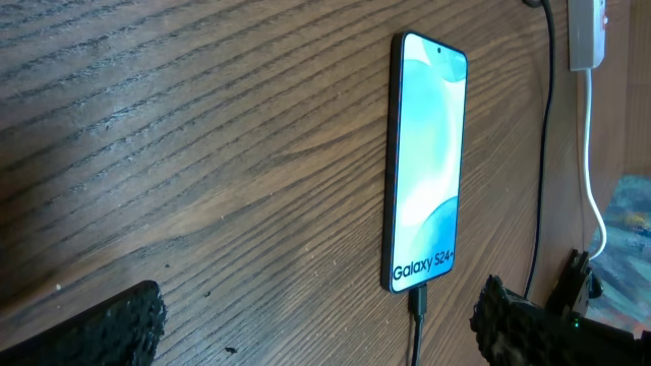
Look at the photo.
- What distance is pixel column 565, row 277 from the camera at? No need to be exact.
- It's 48 cm away.
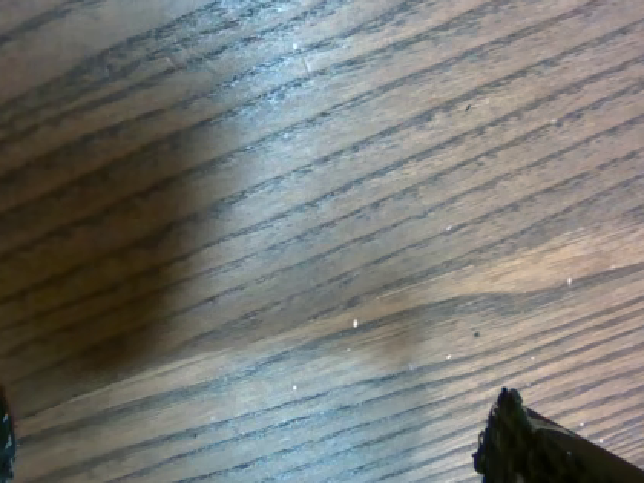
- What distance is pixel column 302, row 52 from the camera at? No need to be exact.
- It's 9 cm away.
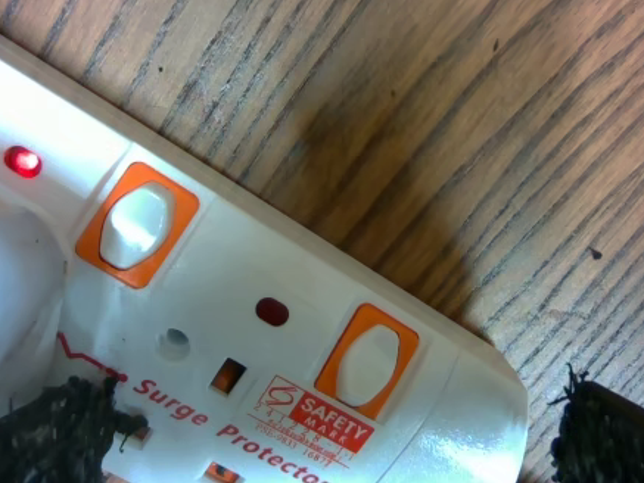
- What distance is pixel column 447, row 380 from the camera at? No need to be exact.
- It's 10 cm away.
